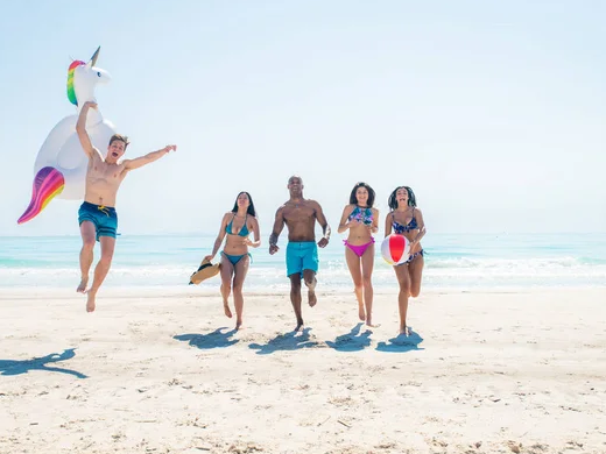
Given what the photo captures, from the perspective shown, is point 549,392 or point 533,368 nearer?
point 549,392

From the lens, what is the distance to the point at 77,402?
433 centimetres

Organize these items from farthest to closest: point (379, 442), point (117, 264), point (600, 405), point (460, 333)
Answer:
point (117, 264)
point (460, 333)
point (600, 405)
point (379, 442)

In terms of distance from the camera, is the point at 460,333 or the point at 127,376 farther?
the point at 460,333

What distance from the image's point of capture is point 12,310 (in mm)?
9482

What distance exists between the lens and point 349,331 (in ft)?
24.2

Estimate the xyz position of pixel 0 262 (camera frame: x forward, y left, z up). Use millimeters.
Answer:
(28170, 16176, -1907)

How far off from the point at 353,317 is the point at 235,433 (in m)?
5.12

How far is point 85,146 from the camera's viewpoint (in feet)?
20.5

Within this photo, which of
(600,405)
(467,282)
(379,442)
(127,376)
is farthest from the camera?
(467,282)

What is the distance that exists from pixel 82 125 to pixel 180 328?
10.4ft

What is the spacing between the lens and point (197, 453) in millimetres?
3291

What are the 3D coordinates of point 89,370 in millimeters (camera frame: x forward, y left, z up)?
(5315, 2168, -1461)

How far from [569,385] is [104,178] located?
212 inches

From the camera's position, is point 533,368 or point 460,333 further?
point 460,333

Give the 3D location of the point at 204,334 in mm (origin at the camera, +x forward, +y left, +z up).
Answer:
(7215, 1362, -1495)

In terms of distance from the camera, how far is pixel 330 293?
1197 cm

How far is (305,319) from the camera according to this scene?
8.38m

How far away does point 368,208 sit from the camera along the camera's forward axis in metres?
7.69

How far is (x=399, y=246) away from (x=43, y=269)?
822 inches

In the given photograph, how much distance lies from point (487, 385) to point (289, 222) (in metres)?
3.78

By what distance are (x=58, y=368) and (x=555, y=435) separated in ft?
15.2

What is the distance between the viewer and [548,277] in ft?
57.2
